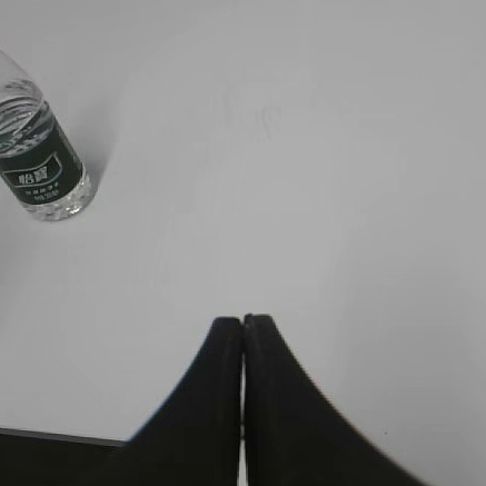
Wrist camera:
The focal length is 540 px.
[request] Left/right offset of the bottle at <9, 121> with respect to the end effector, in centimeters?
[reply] 14.6cm to the left
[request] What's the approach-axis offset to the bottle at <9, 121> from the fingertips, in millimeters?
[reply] 261mm
